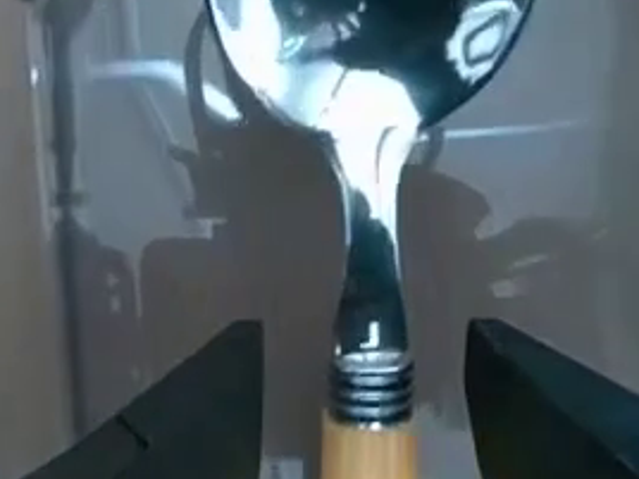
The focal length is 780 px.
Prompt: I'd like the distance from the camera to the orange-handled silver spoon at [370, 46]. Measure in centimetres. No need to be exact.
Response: 10

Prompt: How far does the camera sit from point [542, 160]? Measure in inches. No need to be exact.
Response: 5

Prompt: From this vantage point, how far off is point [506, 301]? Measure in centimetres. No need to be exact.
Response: 14

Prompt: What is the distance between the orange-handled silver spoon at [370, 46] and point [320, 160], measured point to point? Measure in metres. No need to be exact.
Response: 0.03

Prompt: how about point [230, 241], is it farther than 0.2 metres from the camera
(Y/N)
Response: N

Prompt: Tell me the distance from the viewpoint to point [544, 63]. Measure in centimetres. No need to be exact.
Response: 13

